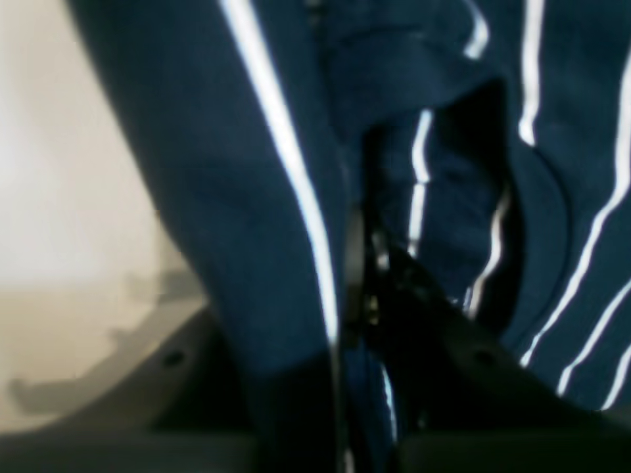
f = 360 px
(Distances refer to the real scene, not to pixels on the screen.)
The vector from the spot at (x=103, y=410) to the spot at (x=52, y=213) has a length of seven centimetres.
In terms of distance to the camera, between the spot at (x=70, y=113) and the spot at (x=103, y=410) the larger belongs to the spot at (x=70, y=113).
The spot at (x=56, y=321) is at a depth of eleven centimetres.
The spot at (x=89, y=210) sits ten centimetres from the camera.
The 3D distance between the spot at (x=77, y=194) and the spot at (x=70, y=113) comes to two centimetres.
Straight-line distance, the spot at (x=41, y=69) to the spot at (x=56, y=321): seven centimetres.
